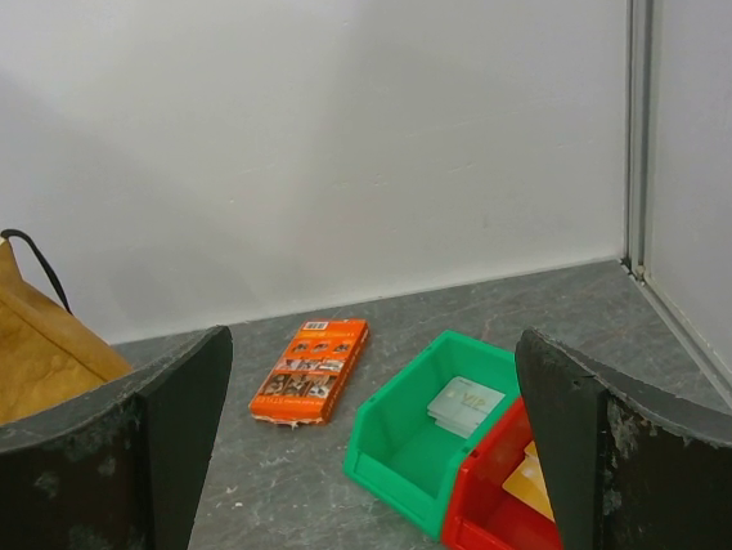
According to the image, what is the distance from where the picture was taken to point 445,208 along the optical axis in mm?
754

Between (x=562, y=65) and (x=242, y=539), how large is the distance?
666 millimetres

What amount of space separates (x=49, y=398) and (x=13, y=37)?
50.9cm

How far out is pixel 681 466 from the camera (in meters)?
0.069

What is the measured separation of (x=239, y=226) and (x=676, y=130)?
610 millimetres

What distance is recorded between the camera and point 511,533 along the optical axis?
41.8cm

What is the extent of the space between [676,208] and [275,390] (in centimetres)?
54.7

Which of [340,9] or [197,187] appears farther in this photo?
[197,187]

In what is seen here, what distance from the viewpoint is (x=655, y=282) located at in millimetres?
707

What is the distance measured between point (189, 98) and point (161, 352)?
1.315 ft

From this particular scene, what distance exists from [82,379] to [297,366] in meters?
0.247

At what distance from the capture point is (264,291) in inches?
33.49

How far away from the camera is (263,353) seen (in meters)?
0.745

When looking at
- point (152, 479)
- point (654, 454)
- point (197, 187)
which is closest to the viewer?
point (654, 454)

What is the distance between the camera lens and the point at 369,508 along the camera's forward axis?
47.9 cm

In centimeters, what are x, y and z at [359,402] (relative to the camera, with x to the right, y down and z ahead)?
(-0.8, 15.4, 60.8)

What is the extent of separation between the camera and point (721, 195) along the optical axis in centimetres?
51.4

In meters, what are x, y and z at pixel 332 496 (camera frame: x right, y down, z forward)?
(-0.033, 0.221, 0.501)

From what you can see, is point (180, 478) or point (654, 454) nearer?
point (654, 454)

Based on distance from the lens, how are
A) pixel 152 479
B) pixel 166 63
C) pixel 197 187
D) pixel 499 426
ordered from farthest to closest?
1. pixel 197 187
2. pixel 166 63
3. pixel 499 426
4. pixel 152 479

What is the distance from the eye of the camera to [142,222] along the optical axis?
31.69 inches

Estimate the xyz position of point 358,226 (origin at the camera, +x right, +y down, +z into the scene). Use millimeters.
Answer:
(-12, -75, 779)

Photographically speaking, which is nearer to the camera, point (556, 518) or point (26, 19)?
point (556, 518)
